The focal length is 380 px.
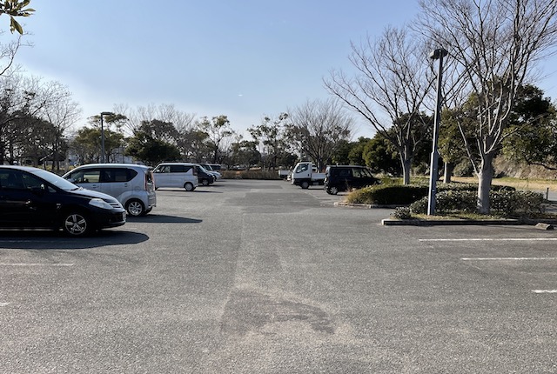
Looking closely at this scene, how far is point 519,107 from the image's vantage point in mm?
22344

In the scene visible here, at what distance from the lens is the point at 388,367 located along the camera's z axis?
3.08 metres

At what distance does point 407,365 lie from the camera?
10.2ft

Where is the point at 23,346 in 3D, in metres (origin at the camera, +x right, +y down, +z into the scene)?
(-2.22, 1.40, 3.36)

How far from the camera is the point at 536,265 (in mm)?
6402

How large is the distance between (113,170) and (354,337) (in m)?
10.3

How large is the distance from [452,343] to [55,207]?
783 centimetres

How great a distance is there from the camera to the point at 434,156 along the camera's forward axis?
1172 centimetres

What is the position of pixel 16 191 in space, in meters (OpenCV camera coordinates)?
(-5.47, 0.10, 8.04)

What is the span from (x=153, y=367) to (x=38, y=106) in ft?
83.6

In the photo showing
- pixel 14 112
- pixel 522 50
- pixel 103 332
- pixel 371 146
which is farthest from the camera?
pixel 371 146

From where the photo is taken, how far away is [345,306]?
175 inches

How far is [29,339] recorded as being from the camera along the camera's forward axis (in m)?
3.49

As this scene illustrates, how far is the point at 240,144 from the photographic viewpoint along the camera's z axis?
50.4 meters

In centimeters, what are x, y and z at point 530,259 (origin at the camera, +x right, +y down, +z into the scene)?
(448, 129, 683)

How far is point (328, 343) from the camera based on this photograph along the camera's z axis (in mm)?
3488

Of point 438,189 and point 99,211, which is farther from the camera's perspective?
point 438,189

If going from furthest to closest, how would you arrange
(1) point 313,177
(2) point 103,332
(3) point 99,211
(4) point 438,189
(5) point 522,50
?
(1) point 313,177
(4) point 438,189
(5) point 522,50
(3) point 99,211
(2) point 103,332

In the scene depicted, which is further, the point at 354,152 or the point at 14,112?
the point at 354,152

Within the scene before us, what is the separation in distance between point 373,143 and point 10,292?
41570 millimetres

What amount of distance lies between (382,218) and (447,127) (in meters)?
9.71

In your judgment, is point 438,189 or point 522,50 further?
point 438,189

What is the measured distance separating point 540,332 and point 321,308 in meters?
2.17
